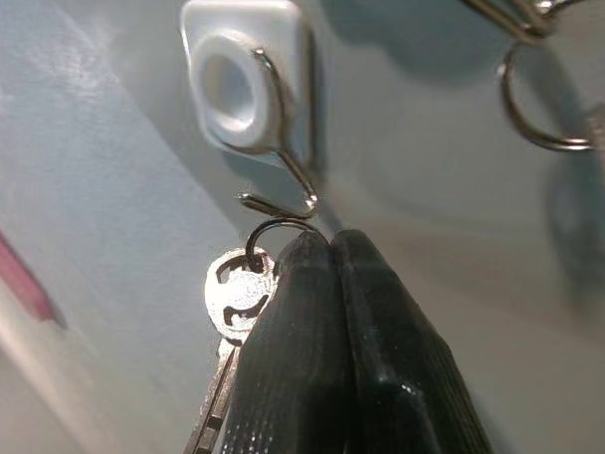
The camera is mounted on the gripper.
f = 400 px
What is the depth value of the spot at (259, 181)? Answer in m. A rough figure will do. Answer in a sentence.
The z-distance from the camera to the spot at (259, 181) is 0.13 m.

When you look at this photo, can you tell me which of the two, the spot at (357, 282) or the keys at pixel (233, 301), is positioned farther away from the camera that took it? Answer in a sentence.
Comparing the keys at pixel (233, 301) and the spot at (357, 282), the more distant object is the keys at pixel (233, 301).

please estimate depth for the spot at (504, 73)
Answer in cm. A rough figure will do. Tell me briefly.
The spot at (504, 73) sits 7 cm from the camera.

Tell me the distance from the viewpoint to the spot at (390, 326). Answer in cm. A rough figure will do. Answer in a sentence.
The spot at (390, 326) lies at roughly 7 cm from the camera.

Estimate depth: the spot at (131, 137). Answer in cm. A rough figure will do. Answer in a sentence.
Seen from the camera, the spot at (131, 137) lies at a depth of 17 cm.

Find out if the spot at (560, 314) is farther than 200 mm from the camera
No

